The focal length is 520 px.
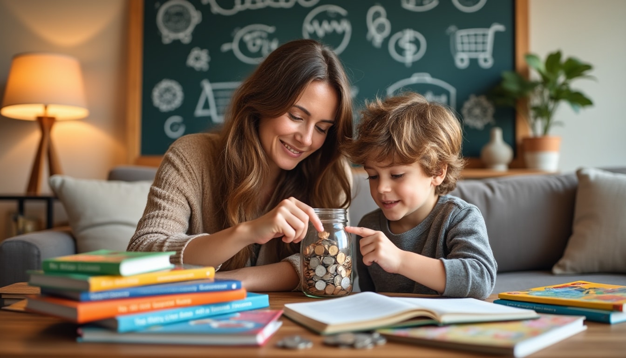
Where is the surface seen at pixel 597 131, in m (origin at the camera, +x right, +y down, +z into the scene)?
(1.82, -0.31, 3.34)

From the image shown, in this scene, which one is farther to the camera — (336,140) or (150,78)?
(150,78)

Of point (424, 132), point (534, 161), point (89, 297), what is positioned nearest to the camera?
point (89, 297)

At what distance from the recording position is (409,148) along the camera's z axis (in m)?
1.33

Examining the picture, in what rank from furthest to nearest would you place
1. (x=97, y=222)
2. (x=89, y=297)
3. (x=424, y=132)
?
(x=97, y=222) → (x=424, y=132) → (x=89, y=297)

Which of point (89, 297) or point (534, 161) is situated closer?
point (89, 297)

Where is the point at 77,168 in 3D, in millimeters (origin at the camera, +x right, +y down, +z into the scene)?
(-1511, -70, 3352)

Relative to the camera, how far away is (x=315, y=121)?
1.47m

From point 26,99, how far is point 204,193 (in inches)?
76.8

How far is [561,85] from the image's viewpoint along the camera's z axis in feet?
10.1

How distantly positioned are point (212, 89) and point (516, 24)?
77.9 inches

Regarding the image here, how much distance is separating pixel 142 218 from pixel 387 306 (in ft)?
2.51

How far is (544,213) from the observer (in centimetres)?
223

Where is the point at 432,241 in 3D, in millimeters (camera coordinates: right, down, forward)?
(310, 163, 1355)

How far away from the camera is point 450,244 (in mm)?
1264

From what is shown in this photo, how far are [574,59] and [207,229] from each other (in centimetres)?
251

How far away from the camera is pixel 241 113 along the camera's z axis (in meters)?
1.54

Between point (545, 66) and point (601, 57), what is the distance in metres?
0.54

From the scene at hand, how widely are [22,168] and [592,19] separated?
379cm

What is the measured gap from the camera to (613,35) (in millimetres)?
3348

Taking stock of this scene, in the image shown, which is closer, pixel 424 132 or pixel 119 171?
pixel 424 132

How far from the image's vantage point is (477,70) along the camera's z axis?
333cm

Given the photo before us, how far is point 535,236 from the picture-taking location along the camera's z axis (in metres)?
2.21
